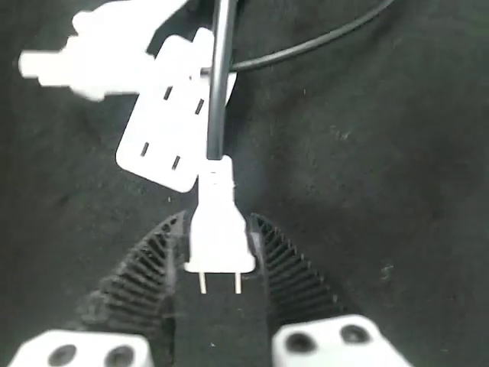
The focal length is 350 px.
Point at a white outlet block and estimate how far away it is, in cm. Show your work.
Pixel: (163, 141)
Edges: (150, 179), (210, 31)
Span in the image = sqrt((210 - 150)^2 + (179 - 31)^2) = 160 px
Physical span ≈ 5.8 cm
Depth = focal length * physical span / span in the image = 350 * 5.8 / 160 = 12.7 cm
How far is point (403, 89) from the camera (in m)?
0.147
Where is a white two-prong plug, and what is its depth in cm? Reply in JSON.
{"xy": [219, 250], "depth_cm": 11.1}
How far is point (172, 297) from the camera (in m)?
0.091
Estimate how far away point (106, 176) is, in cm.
14.3
